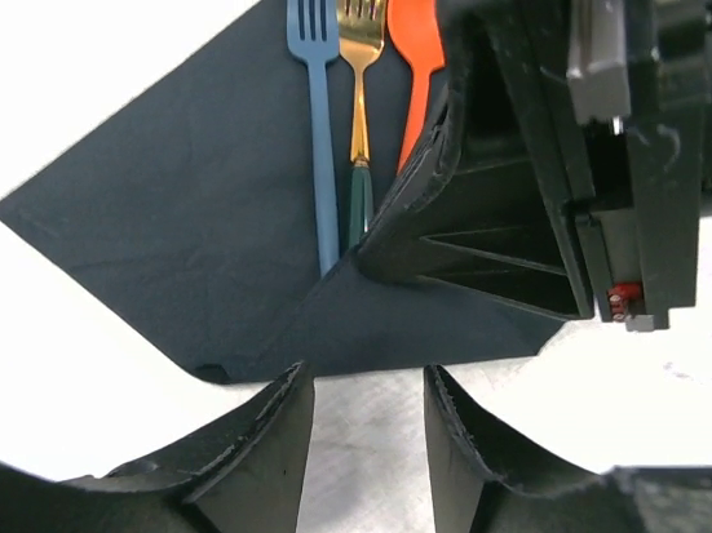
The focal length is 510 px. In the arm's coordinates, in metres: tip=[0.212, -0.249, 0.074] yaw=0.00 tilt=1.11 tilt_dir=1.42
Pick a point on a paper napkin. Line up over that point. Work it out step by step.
Paper napkin: at (197, 220)
Spot straight below the gripper: (334, 386)
Error right in the image ≈ -0.058 m
Error up in the image ≈ 0.064 m
Image right, in the arm's axes = (cos(yaw), sin(yaw)) = (cos(0.00), sin(0.00)) = (1.000, 0.000)
Image up, in the arm's axes = (-sin(yaw), cos(yaw)) = (0.000, 1.000)
Move = error right × image right + error up × image up = -0.058 × (1.000, 0.000) + 0.064 × (0.000, 1.000) = (-0.058, 0.064) m
Goal = tip + move = (0.212, -0.249) + (-0.058, 0.064) = (0.154, -0.185) m
Length of the move = √((-0.058)² + 0.064²) = 0.086 m
Lined up already (within 0.02 m)? 0.086 ≥ 0.02, so no
